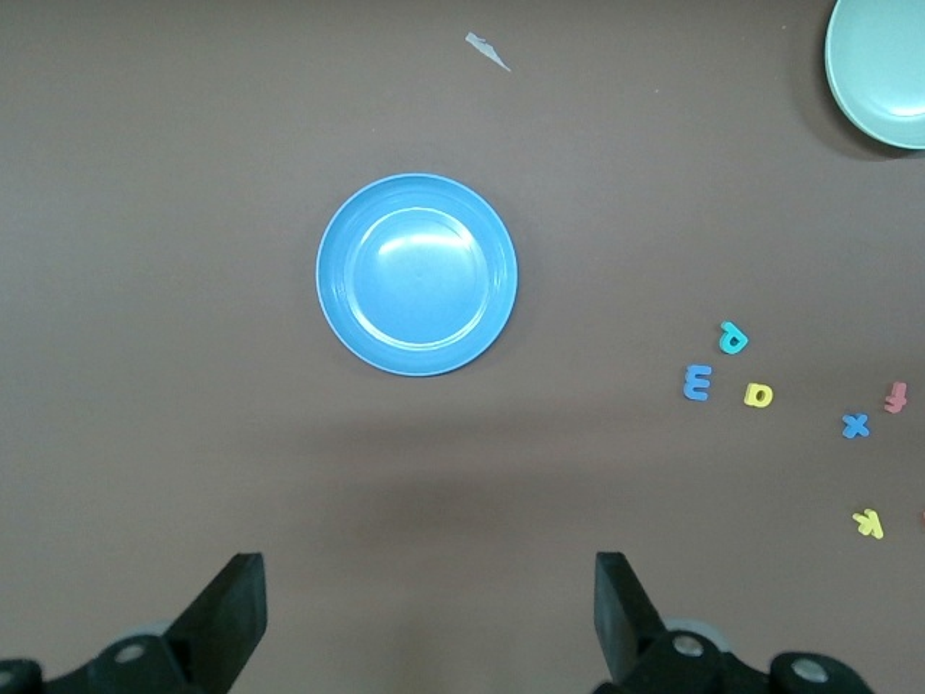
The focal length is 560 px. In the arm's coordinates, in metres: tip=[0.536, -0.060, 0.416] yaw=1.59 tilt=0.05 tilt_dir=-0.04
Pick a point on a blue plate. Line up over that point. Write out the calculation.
Blue plate: at (415, 275)
Going straight down, the gripper lands at: (458, 359)
Offset right in the picture: about -0.041 m
Offset up in the picture: about 0.084 m
Picture right, in the arm's axes = (cos(yaw), sin(yaw)) = (cos(1.59), sin(1.59)) = (-0.019, 1.000)
Picture up, in the arm's axes = (-sin(yaw), cos(yaw)) = (-1.000, -0.019)
Move = offset right * picture right + offset up * picture up = -0.041 * (-0.019, 1.000) + 0.084 * (-1.000, -0.019) = (-0.083, -0.043) m
Target = tip + move = (0.536, -0.060) + (-0.083, -0.043) = (0.453, -0.103) m
Distance to move = sqrt((-0.083)^2 + (-0.043)^2) = 0.093 m
Lined up to begin with (within 0.02 m)? 0.093 >= 0.02, so no
